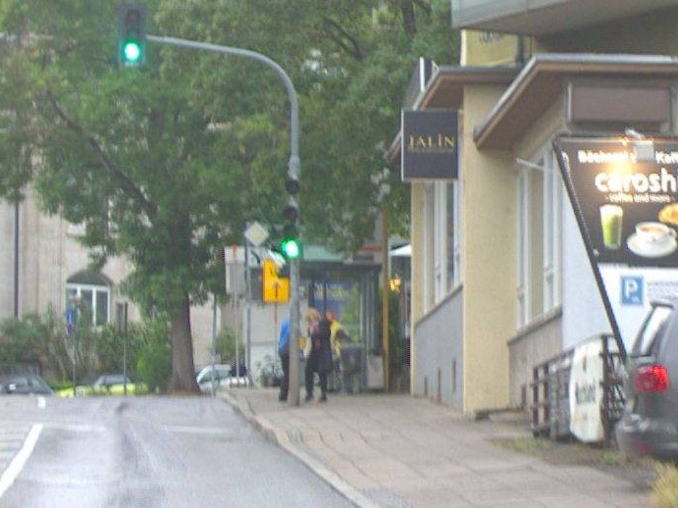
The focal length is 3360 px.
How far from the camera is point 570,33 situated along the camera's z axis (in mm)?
47737

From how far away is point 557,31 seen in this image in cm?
4796

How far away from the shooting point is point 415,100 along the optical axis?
56641 mm

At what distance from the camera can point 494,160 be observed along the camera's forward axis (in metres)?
50.4

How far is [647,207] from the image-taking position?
107ft

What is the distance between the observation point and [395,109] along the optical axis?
56946 mm

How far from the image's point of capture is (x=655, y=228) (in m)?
32.7

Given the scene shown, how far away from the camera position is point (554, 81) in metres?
41.9

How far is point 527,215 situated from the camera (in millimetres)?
47642
